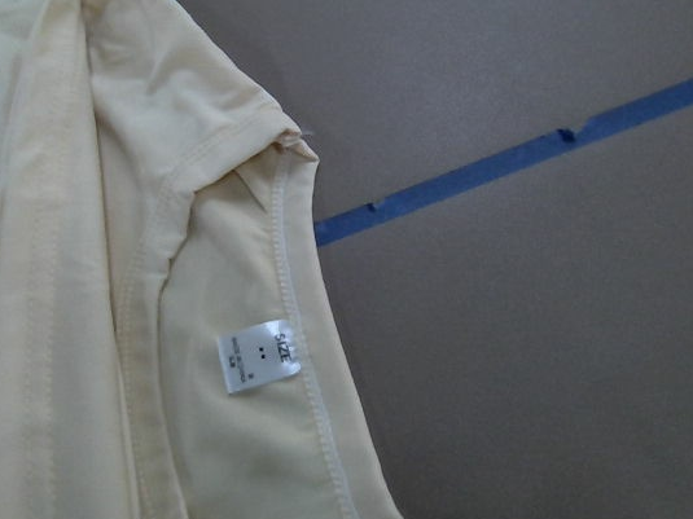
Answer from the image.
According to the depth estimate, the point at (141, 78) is 25.7 cm from the camera.
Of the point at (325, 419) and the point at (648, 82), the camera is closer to the point at (325, 419).
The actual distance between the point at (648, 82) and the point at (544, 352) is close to 11.2 cm.
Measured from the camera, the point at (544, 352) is 19.1 cm away.
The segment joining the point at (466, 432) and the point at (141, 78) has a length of 19.6 cm.
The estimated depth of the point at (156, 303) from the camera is 22.0 cm.
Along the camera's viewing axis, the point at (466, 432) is 18.4 cm out.
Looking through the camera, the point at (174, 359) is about 21.0 cm away.
